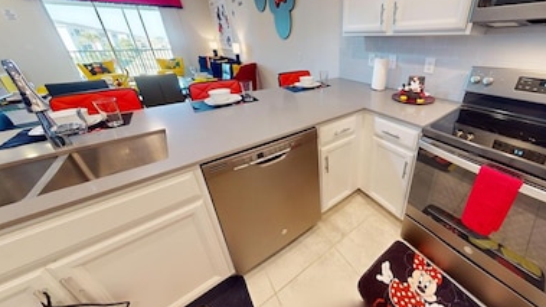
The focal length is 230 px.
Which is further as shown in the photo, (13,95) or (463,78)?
(13,95)

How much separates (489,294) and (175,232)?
144 centimetres

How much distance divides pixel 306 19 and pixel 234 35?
94.3 inches

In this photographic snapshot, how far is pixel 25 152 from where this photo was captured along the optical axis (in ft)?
4.39

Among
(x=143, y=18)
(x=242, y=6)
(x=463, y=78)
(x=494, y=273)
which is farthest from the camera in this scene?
(x=143, y=18)

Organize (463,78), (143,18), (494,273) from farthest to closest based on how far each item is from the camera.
(143,18) > (463,78) > (494,273)

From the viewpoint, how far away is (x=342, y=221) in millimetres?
1605

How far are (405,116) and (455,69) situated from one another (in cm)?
52

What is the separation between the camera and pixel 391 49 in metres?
1.48

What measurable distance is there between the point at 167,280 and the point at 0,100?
4646 millimetres

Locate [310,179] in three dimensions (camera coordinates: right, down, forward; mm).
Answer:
(271, 128, 1339)

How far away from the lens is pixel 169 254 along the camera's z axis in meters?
1.18

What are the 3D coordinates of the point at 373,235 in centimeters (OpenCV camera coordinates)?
(71, 52, 145)

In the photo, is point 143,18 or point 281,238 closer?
point 281,238

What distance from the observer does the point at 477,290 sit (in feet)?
3.26

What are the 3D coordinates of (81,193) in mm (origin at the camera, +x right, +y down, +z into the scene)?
(-534, 99, 942)

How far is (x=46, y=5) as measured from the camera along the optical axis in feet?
16.2

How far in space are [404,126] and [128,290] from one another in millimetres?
1404

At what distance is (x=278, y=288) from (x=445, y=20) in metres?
1.67

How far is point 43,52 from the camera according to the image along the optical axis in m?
5.18

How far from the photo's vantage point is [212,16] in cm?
542

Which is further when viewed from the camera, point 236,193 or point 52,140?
point 52,140

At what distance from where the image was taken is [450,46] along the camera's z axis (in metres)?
1.11
